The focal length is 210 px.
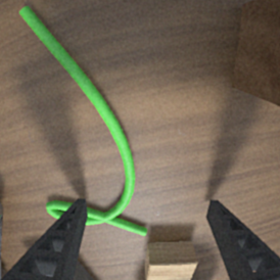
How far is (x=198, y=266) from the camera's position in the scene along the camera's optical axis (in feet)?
0.461

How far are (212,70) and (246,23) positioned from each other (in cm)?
2.7

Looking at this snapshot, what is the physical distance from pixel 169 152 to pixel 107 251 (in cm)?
8.2

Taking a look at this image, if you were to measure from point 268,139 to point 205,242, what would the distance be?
3.14 inches

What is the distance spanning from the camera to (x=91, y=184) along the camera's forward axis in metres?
0.109

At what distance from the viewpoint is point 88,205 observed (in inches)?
4.51

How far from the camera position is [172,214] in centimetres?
11.9

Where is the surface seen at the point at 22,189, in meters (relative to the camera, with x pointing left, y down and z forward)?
(0.068, 0.027, 0.109)

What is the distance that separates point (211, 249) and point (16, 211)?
135mm

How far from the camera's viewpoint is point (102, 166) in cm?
10.6

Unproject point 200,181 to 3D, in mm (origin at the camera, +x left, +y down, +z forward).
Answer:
(-33, 22, 111)

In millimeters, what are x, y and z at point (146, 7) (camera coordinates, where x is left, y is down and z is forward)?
(-3, -56, 79)

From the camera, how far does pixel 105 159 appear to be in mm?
104

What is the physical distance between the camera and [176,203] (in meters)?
0.116

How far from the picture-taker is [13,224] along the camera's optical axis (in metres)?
0.120

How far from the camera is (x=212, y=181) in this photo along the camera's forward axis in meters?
0.111
